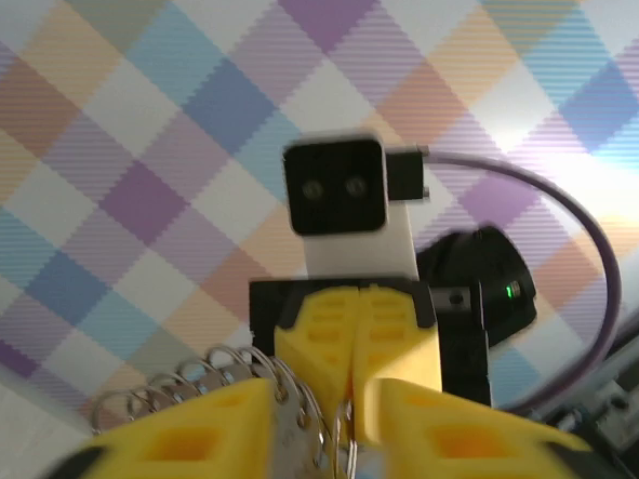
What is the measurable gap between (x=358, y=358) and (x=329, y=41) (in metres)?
0.491

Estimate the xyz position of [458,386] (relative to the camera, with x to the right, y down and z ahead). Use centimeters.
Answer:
(5.9, 6.3, 18.0)

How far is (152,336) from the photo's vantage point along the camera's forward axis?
0.642m

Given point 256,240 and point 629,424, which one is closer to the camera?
point 256,240

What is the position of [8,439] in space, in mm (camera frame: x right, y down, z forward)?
(-384, 246, 517)

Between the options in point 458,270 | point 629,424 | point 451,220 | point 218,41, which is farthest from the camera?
point 629,424

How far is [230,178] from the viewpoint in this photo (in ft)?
1.875

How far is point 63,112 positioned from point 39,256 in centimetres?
20.5

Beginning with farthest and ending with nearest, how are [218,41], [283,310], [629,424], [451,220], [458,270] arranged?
[629,424], [451,220], [218,41], [458,270], [283,310]

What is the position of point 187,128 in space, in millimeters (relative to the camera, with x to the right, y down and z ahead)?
(-170, -143, 545)

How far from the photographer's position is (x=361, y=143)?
175 mm

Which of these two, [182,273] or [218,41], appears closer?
[218,41]

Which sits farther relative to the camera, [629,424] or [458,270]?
[629,424]

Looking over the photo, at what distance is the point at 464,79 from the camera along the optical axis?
545 mm

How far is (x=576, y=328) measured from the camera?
2.271ft

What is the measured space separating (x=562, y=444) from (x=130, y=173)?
0.586 metres

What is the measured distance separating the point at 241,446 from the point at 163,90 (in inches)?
21.40

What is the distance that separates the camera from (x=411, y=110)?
1.820 feet

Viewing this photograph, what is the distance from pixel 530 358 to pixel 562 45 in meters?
0.479

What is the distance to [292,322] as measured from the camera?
140 mm

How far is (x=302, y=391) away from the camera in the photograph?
0.117 metres

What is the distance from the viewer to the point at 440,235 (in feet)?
2.026

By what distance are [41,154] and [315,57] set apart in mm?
372
